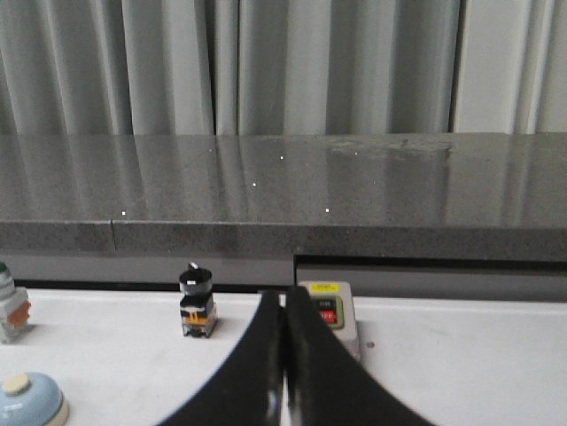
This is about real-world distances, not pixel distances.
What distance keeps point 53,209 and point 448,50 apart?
907mm

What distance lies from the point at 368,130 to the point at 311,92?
176mm

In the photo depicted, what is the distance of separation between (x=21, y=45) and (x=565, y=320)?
130.0 centimetres

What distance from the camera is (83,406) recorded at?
0.382 meters

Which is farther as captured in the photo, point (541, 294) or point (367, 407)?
point (541, 294)

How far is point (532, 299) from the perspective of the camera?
1.705ft

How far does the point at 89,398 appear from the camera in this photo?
1.279 ft

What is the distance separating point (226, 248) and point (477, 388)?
0.298 m

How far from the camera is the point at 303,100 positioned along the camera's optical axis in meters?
1.130

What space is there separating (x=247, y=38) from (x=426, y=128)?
1.631 ft

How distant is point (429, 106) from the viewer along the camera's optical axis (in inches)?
43.08

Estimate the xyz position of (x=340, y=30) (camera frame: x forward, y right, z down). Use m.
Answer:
(1.067, 0.146, -0.418)

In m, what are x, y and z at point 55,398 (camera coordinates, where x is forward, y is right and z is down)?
(0.360, -0.184, 0.159)

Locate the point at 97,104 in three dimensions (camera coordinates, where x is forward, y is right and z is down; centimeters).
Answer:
(118.8, -49.7, -26.6)

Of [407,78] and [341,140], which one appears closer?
[341,140]

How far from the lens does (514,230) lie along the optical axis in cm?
48.2

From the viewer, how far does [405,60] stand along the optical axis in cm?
107.2

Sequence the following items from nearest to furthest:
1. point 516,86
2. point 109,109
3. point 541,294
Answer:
point 541,294 → point 516,86 → point 109,109

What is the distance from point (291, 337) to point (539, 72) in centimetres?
111.7

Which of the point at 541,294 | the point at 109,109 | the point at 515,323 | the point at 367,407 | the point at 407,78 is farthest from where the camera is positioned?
the point at 109,109

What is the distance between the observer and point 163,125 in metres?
1.180

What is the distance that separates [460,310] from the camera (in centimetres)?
50.5

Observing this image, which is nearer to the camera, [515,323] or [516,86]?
[515,323]
